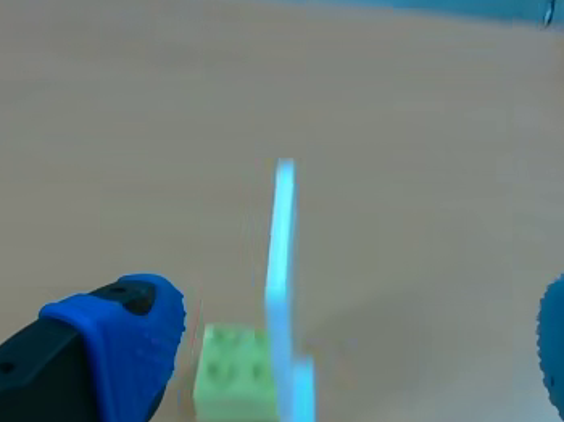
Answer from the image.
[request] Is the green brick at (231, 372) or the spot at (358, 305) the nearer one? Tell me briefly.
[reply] The green brick at (231, 372).
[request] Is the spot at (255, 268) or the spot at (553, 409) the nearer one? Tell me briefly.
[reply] The spot at (553, 409).
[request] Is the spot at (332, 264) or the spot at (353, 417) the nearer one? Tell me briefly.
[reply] The spot at (353, 417).
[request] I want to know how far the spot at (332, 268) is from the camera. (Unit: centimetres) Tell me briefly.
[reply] 30.8 cm.
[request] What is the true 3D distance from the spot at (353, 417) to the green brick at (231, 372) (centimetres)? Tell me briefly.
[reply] 5.5 cm
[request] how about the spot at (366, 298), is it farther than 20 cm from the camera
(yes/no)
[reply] Yes
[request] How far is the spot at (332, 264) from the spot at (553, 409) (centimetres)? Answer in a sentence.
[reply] I get 12.0 cm.
